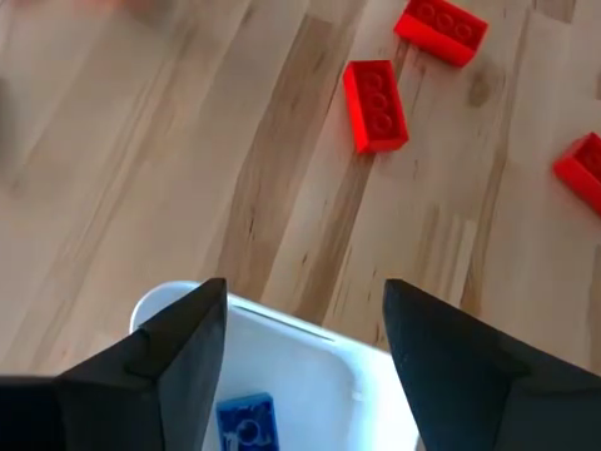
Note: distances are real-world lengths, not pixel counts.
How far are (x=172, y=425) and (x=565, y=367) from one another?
6.3 centimetres

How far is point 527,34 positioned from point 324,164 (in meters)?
0.223

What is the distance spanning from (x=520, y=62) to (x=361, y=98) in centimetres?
15.8

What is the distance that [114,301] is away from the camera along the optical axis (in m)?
0.247

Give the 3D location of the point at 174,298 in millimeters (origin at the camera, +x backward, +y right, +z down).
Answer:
(-183, -58, 34)

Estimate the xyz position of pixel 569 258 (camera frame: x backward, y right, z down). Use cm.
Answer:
(-31.2, 19.9, 2.5)

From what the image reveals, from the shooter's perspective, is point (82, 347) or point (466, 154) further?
point (466, 154)

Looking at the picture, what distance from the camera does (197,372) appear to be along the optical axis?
3.05 inches

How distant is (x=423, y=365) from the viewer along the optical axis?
0.085m

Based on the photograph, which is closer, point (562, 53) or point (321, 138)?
point (321, 138)

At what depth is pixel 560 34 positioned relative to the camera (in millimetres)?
364

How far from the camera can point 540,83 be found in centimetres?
34.7

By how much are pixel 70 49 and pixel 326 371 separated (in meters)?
0.284

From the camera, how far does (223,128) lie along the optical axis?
286 millimetres

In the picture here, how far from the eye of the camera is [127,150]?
0.886 ft

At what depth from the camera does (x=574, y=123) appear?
13.48 inches

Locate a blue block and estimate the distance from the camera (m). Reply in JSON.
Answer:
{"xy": [244, 420], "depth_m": 0.222}

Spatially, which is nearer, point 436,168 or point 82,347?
point 82,347
